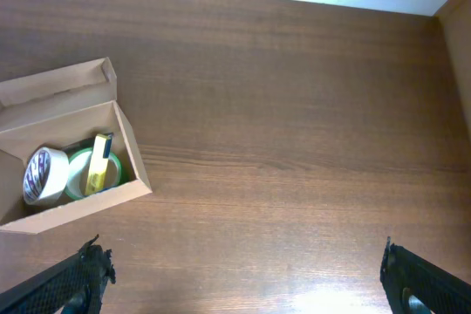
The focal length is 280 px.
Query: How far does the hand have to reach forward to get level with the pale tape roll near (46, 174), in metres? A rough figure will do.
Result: 0.30 m
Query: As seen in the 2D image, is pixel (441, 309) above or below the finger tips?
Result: below
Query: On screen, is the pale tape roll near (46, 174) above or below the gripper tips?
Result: above
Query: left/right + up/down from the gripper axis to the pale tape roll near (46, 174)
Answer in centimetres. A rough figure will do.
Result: 30 cm to the left; 13 cm down
